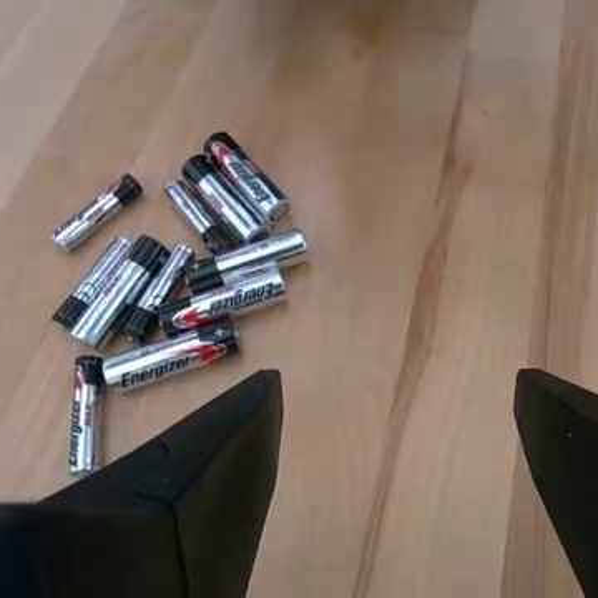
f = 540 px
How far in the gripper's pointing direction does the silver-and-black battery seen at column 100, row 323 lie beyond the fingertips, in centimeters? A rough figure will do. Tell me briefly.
Roughly 10 cm.

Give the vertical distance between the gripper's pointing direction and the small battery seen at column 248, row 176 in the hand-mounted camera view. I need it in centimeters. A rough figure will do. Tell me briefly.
3 cm up in the tool frame.

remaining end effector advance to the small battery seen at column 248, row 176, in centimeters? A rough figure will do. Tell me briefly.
Looks like 14 cm.

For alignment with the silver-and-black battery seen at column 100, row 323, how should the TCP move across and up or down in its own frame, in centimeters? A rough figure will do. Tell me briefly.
The gripper should go 11 cm left and 2 cm down.

